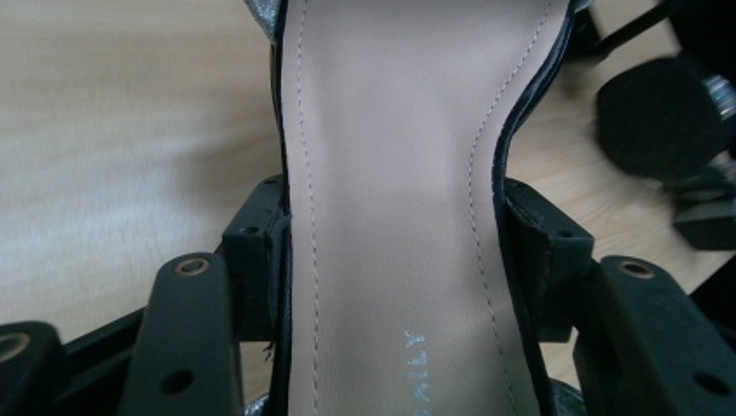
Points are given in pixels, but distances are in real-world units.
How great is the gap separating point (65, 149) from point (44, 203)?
0.024 m

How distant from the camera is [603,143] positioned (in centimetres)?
36.0

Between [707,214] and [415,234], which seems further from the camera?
[707,214]

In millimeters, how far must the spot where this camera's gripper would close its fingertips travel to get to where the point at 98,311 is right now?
128

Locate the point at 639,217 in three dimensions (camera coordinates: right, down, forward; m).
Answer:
(0.273, 0.009, 0.376)

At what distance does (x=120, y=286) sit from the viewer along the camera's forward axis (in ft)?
0.504

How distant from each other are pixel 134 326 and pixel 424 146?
0.239 feet

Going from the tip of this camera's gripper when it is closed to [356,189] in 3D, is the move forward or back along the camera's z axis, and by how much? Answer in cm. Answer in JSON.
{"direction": "back", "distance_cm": 2.1}

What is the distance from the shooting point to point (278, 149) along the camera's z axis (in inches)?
8.00

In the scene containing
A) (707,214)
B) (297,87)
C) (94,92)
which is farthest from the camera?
(707,214)

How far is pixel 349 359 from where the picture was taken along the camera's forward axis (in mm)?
78

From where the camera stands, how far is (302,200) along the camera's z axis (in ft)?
0.295

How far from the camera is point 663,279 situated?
68 millimetres

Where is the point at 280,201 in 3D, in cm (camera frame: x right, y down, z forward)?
(-2.1, -0.2, 9.0)

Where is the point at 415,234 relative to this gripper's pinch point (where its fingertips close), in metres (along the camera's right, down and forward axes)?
(0.001, 0.004, -0.025)

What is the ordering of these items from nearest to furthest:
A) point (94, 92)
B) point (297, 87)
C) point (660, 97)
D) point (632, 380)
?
point (632, 380), point (297, 87), point (94, 92), point (660, 97)

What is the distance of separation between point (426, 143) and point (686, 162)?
0.360 m

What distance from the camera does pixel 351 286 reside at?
0.274ft

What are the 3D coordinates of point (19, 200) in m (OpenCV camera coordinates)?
(-0.135, -0.003, 0.145)

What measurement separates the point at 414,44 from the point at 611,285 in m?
0.073

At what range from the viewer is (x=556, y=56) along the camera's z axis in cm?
9.7

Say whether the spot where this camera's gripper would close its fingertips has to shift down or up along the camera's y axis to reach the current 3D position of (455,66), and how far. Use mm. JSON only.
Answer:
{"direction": "up", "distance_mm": 39}

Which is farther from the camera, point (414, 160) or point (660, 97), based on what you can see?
point (660, 97)

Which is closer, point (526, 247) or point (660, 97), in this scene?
point (526, 247)

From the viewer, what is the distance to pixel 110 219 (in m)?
0.158

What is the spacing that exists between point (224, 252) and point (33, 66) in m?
0.154

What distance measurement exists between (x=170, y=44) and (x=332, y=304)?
0.175m
